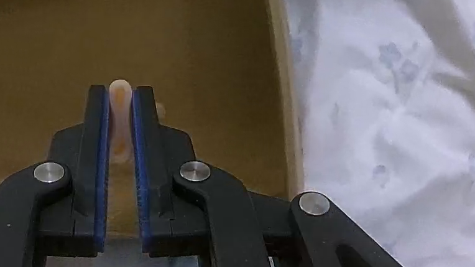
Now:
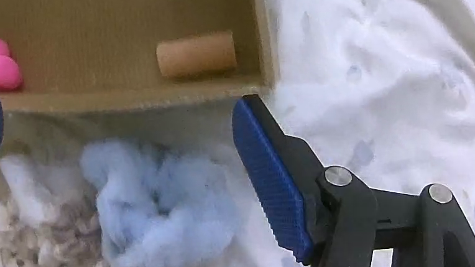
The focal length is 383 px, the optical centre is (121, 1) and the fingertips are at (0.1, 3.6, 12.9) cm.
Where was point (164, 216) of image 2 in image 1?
out of view
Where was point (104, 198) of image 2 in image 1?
out of view
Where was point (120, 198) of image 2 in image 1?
out of view
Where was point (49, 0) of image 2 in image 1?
[62, 73]
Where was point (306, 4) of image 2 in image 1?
[337, 93]
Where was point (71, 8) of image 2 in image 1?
[85, 84]
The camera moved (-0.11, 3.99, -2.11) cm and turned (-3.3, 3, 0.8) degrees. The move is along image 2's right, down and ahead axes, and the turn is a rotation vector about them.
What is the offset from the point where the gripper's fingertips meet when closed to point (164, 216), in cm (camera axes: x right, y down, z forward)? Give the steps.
Match in image 1: out of view, so can't triangulate
Depth by eye: about 17.7 cm
Right of the camera: about 2.3 cm
Down from the camera: about 11.2 cm
Offset = (right, down, depth) - fingertips = (2.3, 11.2, 17.7) - (0.1, 3.6, 12.9) = (2.2, 7.6, 4.8) cm
If I closed now, would that point be between the fingertips? no
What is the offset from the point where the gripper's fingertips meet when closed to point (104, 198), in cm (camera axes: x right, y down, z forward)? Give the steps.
Match in image 1: out of view, so can't triangulate
Depth by eye: about 17.3 cm
Right of the camera: about -0.8 cm
Down from the camera: about 9.8 cm
Offset = (right, down, depth) - fingertips = (-0.8, 9.8, 17.3) - (0.1, 3.6, 12.9) = (-0.9, 6.2, 4.4) cm
If I closed now, would that point be between the fingertips? no
